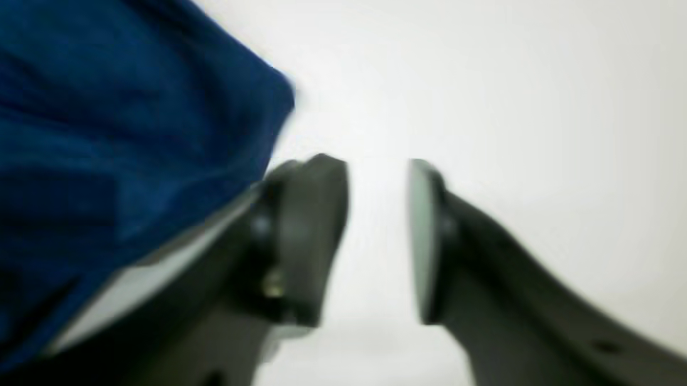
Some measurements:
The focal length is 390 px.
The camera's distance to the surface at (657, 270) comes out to 312 millimetres.
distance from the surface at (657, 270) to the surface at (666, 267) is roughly 15 millimetres
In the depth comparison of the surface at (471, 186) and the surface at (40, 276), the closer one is the surface at (40, 276).
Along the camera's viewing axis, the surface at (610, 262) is 284 millimetres out.
